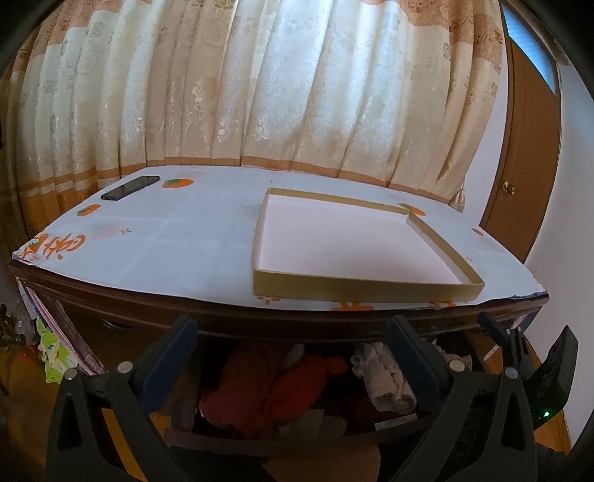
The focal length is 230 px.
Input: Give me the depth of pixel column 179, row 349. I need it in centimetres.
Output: It's 8.4 centimetres away.
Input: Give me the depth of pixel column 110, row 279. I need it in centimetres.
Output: It's 18.5 centimetres away.
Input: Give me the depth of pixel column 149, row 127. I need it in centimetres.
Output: It's 54.2 centimetres away.
